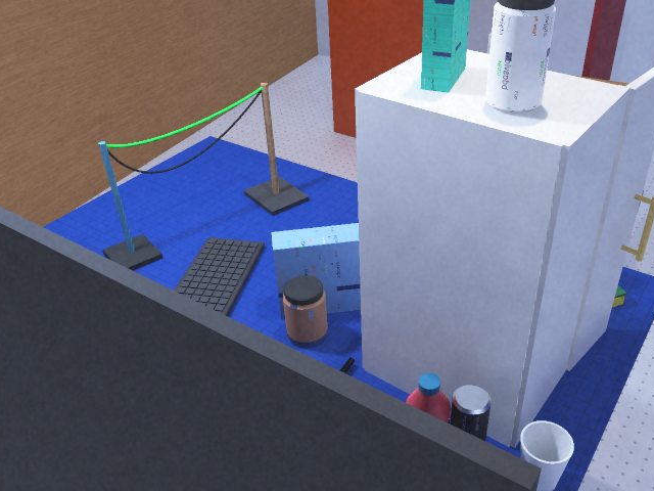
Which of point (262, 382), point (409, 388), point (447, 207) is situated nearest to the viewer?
point (262, 382)

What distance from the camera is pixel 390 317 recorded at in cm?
101.9

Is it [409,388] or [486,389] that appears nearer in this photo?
[486,389]

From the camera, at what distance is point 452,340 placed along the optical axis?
954 millimetres

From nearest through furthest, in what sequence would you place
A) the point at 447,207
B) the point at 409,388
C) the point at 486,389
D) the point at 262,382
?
1. the point at 262,382
2. the point at 447,207
3. the point at 486,389
4. the point at 409,388

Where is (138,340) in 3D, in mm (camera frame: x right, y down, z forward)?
(-194, 97, 685)

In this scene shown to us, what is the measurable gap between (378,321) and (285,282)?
0.231 metres

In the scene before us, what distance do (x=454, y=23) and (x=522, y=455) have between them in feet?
1.914

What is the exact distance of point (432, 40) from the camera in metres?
0.794

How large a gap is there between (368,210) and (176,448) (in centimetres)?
40.3

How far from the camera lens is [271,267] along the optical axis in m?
1.389

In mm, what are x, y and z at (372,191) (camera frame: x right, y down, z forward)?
(63, -75, 911)

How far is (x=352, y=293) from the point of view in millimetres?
1237

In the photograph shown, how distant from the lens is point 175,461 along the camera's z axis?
31.52 inches

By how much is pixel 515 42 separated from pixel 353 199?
2.947 feet

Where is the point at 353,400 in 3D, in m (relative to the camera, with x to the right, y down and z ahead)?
(0.020, 0.120, 0.507)

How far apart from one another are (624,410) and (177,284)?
5.321ft

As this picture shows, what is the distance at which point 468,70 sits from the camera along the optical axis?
34.80 inches

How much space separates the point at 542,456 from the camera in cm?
94.9

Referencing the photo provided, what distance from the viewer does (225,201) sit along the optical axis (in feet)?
5.307

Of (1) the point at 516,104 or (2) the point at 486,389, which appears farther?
(2) the point at 486,389

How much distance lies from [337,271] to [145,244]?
0.488 meters
